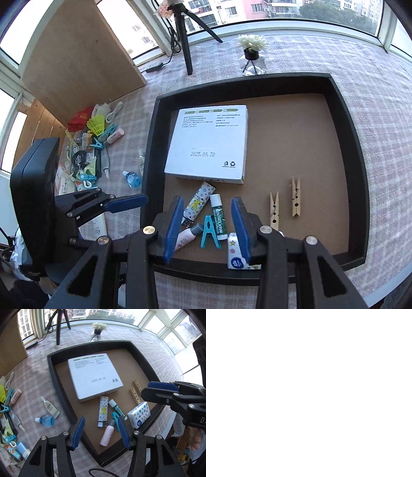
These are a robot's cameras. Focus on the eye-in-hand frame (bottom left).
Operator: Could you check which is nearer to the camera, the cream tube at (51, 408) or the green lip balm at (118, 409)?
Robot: The cream tube is nearer.
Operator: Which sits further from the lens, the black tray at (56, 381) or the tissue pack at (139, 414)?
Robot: The tissue pack, by depth.
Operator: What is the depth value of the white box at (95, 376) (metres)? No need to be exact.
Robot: Its depth is about 0.17 metres.
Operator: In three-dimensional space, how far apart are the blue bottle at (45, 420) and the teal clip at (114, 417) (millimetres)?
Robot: About 166 millimetres.
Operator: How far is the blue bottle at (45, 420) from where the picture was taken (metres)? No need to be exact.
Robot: Estimated at 0.14 metres.
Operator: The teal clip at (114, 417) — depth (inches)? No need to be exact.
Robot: 8 inches from the camera.
